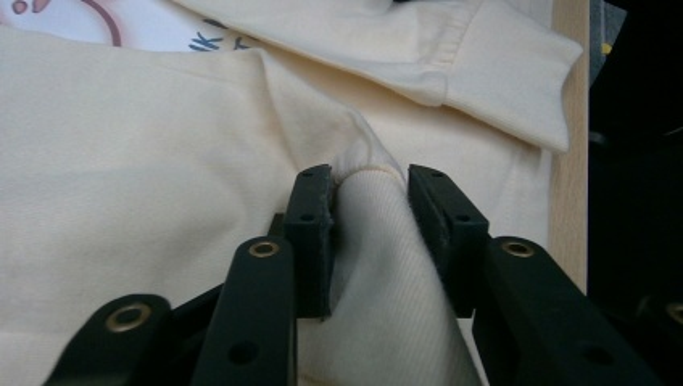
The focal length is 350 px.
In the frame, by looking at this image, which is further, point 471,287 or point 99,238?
point 99,238

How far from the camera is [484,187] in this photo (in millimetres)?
134

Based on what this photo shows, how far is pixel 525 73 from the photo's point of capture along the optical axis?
0.149 metres

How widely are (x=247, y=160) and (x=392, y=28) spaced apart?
89 millimetres

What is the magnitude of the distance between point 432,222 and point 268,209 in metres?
0.056

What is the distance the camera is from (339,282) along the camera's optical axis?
0.291 feet

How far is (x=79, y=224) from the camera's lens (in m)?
0.104

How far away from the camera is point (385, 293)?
0.257 ft

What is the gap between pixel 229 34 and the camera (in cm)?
14.5

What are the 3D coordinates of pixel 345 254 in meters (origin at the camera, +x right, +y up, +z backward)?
(0.001, -0.016, -0.092)

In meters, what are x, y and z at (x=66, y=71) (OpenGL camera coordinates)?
(-0.098, 0.043, -0.123)

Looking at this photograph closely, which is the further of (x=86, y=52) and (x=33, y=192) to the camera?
(x=86, y=52)

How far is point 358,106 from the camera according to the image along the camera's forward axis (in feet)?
0.461

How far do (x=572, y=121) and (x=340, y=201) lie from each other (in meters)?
0.126

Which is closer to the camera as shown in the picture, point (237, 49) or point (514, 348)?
point (514, 348)

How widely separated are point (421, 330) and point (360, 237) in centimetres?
2.9

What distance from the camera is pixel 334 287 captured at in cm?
8.9
